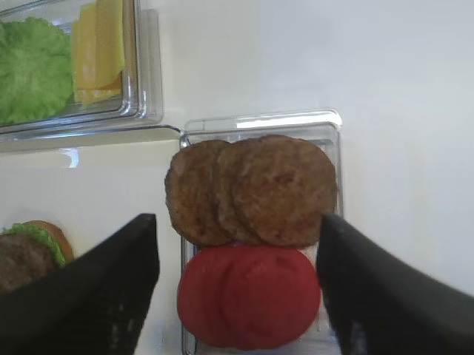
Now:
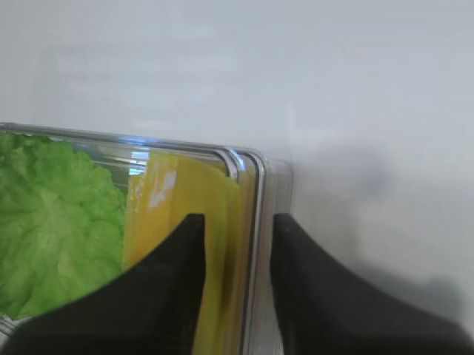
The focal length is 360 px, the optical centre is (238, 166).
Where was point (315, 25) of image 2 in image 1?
out of view
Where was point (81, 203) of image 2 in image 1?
[42, 49]
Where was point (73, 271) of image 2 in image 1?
[41, 87]
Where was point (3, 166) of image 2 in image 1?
out of view
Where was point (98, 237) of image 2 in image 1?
[54, 64]
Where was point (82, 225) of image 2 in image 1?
[44, 60]
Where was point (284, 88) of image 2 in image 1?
out of view
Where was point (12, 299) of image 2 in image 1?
[1, 113]
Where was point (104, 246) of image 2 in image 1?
[59, 68]
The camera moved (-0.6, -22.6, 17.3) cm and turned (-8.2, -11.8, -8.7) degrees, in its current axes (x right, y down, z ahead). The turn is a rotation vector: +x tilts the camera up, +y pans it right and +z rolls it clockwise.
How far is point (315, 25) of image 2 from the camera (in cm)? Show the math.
Same point in image 1: out of view, so can't triangulate
Depth by eye ≈ 18.6 cm
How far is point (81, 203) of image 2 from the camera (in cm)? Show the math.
Same point in image 1: (42, 49)
Lens distortion: small
With the camera's turn undone = (42, 49) rotated by (8.2, 11.8, 8.7) degrees = (143, -22)
Disparity in y = -22 - 203 = -225 px
Pixels from centre = -22 - 166 = -188 px
Depth = (focal length · move down - pixels from centre · move ahead) / disparity = (360 · (-22.6) - (-188) · 17.3) / (-225) = (-8136 - (-3252.4)) / (-225) = -4883.6 / (-225) = 21.7 cm
